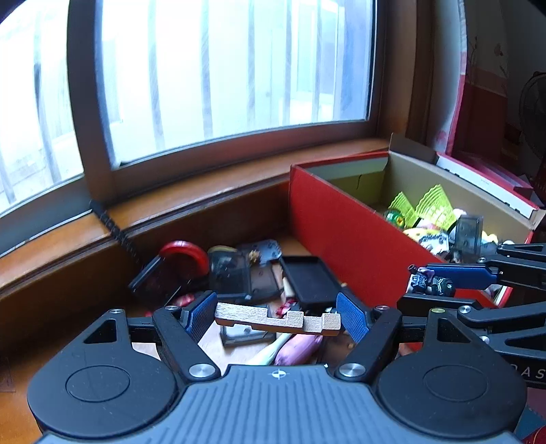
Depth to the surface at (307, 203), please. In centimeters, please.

Roughly 36.4 cm from the viewpoint.

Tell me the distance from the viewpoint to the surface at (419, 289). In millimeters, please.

Depth: 151 mm.

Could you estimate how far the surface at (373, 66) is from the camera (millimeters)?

Approximately 556 mm.

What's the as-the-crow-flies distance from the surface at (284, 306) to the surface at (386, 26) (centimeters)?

They're about 76.6 cm apart.

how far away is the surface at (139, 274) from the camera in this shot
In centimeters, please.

I'd estimate 26.8 cm.

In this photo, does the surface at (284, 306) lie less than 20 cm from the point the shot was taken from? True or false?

False.

